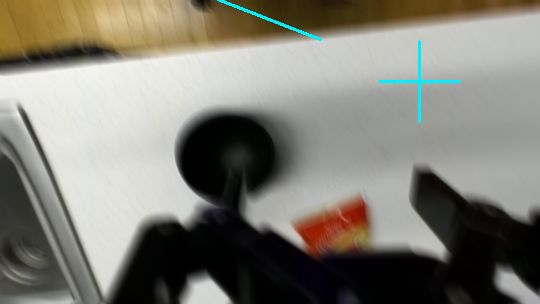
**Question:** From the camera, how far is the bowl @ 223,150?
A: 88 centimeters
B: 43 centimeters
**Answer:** B

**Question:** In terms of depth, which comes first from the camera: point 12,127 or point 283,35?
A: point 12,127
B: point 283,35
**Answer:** A

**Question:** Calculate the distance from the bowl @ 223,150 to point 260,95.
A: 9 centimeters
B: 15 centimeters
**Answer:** A

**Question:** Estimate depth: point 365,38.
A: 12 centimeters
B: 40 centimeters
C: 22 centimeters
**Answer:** B

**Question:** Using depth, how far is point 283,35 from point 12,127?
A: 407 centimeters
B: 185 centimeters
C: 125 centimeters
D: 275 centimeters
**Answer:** C

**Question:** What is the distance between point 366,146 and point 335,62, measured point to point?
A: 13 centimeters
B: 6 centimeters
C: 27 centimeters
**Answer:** A

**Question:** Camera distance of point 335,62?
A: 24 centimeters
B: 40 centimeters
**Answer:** B

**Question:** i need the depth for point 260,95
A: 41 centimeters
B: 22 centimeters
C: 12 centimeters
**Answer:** A

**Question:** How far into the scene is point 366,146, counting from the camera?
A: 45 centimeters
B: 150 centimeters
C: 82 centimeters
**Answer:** A

